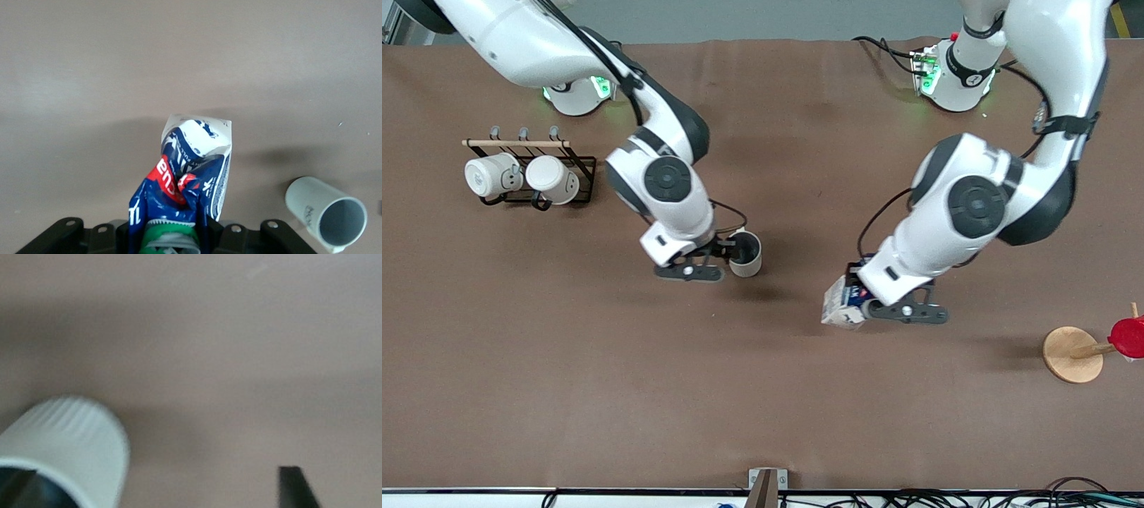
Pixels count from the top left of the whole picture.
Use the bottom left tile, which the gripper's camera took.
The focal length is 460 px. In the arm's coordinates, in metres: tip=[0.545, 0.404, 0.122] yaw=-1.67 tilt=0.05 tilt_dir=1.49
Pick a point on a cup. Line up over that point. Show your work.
Cup: at (64, 461)
Spot straight below the gripper: (181, 384)
Error right in the image ≈ -0.052 m
Error up in the image ≈ -0.015 m
Image right, in the arm's axes = (cos(yaw), sin(yaw)) = (cos(-1.67), sin(-1.67)) = (-0.099, -0.995)
Image up, in the arm's axes = (-sin(yaw), cos(yaw)) = (0.995, -0.099)
Move = error right × image right + error up × image up = -0.052 × (-0.099, -0.995) + (-0.015) × (0.995, -0.099) = (-0.010, 0.053) m
Target = tip + move = (0.545, 0.404) + (-0.010, 0.053) = (0.535, 0.457) m
Distance to move = √((-0.010)² + 0.053²) = 0.054 m
Lined up before moving (within 0.02 m)? 0.054 ≥ 0.02, so no
